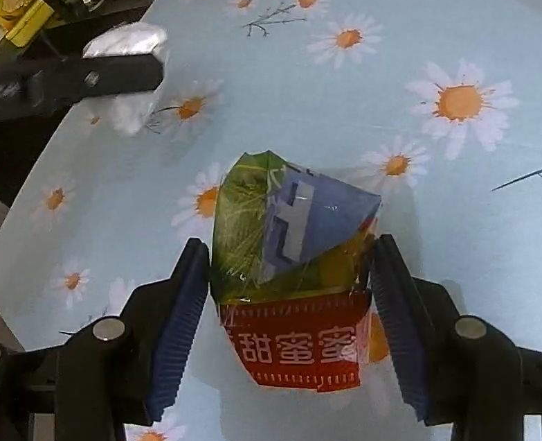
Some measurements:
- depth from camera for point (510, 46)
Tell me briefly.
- From the viewpoint of this photo, point (510, 46) is 21.1 cm away.
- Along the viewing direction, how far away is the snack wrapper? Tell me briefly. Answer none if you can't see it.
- The z-distance from the camera to the snack wrapper is 11.3 cm.
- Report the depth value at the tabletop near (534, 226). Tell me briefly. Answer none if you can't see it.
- Measured from the camera, the tabletop near (534, 226) is 16.8 cm away.
